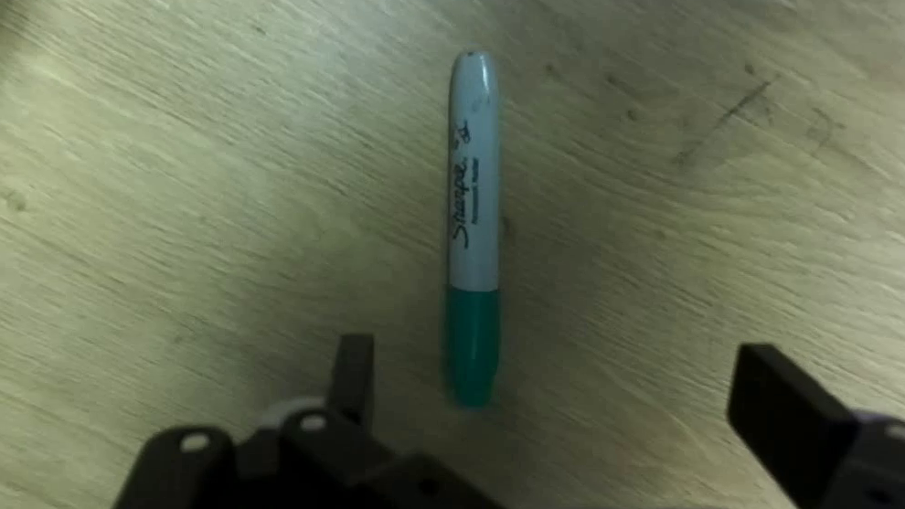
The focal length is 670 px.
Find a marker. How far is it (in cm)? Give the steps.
Pixel: (473, 228)
Endpoints: (472, 51), (472, 407)
Size in pixels = 407 - 51 = 356 px
Real size: about 14.0 cm
Depth = focal length * real size / size in pixels = 670 * 14.0 / 356 = 26.3 cm
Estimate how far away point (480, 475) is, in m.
0.305
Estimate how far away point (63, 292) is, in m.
0.258
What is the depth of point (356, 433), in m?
0.114
